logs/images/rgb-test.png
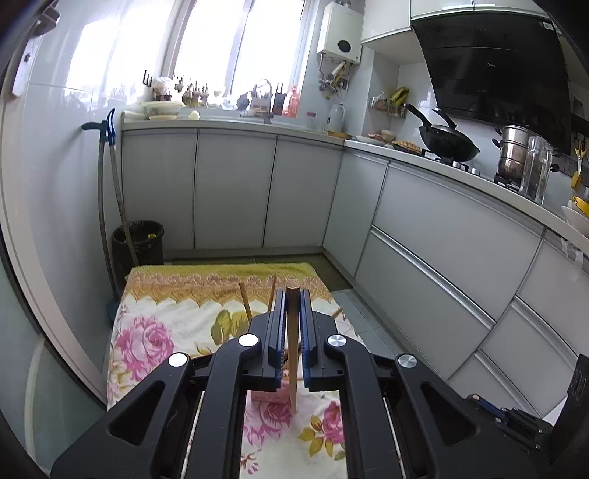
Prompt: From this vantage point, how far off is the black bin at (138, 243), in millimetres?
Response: 763 mm

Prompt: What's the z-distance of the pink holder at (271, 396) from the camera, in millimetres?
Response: 335 mm

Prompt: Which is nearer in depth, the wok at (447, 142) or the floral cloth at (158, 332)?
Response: The floral cloth

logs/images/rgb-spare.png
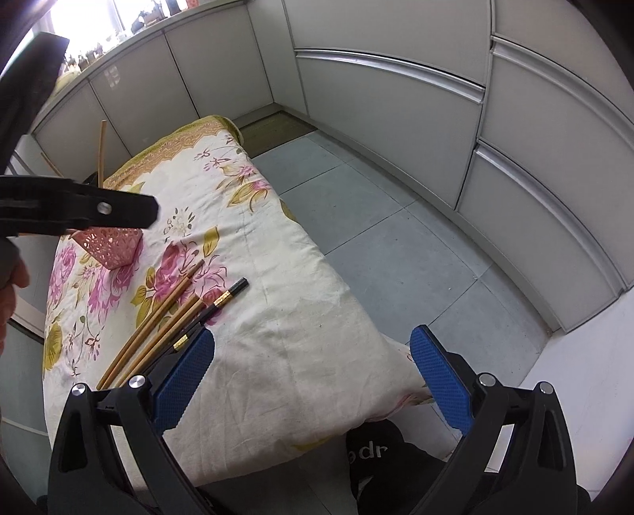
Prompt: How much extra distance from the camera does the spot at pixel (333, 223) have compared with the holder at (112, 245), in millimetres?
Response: 421 mm

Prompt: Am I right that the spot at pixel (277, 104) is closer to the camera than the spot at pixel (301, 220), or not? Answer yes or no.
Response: No

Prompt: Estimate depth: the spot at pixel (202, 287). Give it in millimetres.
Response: 254 mm

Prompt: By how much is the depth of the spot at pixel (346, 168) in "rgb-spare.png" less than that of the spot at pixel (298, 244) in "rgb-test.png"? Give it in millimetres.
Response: 631 mm

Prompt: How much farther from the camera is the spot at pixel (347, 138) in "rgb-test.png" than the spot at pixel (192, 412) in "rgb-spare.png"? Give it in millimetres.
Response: 1289 mm

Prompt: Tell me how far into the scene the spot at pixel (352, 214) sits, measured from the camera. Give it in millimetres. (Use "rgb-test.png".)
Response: 1207 mm

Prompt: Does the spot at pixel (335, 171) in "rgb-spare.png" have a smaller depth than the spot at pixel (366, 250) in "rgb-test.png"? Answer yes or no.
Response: Yes

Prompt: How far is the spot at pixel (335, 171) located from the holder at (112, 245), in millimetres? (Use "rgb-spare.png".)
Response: 727 mm

